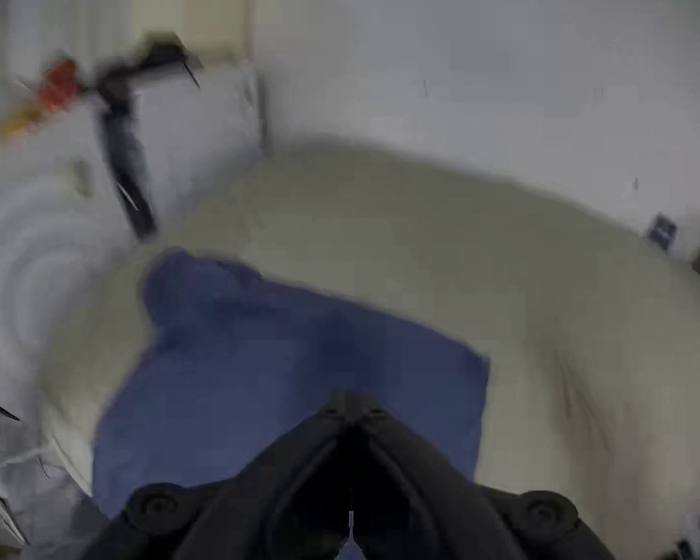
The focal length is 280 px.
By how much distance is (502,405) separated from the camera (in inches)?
11.66

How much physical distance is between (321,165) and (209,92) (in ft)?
1.44

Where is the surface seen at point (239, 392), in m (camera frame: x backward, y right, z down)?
(-0.285, -0.126, 0.126)

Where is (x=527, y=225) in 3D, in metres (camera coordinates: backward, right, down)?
(-0.594, 0.438, -0.134)

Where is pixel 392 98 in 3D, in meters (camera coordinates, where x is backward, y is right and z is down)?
(-0.860, 0.151, -0.651)

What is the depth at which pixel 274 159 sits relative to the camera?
72.2 centimetres

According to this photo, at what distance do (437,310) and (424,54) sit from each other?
87.2 centimetres

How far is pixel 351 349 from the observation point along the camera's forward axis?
0.34 meters

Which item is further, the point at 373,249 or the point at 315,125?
the point at 315,125

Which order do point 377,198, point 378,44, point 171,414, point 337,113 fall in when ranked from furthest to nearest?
1. point 337,113
2. point 378,44
3. point 377,198
4. point 171,414

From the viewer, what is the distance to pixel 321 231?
49.8 cm

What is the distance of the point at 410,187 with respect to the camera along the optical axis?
657mm

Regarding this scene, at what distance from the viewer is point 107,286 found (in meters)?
0.37

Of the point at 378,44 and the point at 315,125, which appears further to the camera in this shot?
the point at 315,125

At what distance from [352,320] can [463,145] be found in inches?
34.31

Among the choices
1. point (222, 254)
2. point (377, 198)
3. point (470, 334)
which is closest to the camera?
point (470, 334)

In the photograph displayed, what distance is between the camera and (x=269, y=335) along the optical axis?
341mm

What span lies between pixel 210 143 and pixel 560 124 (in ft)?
3.93

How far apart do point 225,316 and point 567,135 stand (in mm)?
1174

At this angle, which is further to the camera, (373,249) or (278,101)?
(278,101)

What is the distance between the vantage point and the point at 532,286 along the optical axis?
1.448 feet

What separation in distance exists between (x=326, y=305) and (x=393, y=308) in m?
0.10

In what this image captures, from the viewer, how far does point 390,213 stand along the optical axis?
559mm
